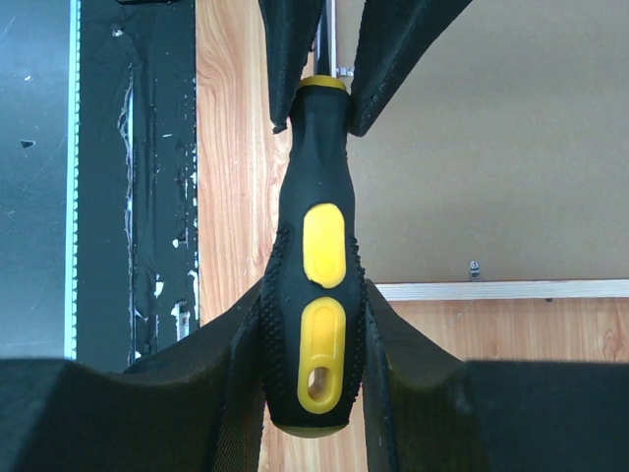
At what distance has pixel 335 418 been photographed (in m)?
0.11

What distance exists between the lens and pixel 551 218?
35.1 cm

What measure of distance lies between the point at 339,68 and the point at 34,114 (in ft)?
1.00

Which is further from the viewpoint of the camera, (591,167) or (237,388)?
(591,167)

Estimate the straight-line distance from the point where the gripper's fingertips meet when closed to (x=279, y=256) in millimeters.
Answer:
39

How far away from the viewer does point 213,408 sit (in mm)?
74

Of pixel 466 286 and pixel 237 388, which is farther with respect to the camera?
pixel 466 286

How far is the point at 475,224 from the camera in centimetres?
35.8

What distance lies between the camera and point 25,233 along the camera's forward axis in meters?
0.42

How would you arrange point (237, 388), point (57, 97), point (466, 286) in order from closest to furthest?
1. point (237, 388)
2. point (466, 286)
3. point (57, 97)

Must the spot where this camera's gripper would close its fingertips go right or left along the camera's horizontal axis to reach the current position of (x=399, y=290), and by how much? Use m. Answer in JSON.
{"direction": "right", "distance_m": 0.071}

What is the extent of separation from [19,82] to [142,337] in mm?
288

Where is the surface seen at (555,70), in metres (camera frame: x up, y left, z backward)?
(0.147, -0.215, -0.363)

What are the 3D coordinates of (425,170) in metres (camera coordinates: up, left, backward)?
(0.058, -0.098, -0.368)

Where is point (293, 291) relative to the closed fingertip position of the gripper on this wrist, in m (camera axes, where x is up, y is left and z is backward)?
(0.005, 0.006, 0.042)

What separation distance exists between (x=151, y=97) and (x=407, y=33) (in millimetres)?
373

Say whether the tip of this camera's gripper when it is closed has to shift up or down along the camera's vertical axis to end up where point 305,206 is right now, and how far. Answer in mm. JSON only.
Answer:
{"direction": "up", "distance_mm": 27}

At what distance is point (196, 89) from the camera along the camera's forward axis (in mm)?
414

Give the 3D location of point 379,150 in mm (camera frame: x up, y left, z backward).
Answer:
(76, -59, -375)

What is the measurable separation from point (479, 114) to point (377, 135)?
91 millimetres

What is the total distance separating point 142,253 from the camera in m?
0.40

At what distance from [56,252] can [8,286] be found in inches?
2.26

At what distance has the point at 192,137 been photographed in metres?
0.41

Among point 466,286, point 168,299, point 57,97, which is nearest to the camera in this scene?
point 466,286

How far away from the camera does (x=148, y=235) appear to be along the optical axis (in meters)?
0.40

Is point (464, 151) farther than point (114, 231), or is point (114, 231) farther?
point (114, 231)

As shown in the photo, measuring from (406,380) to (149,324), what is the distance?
37.5 centimetres
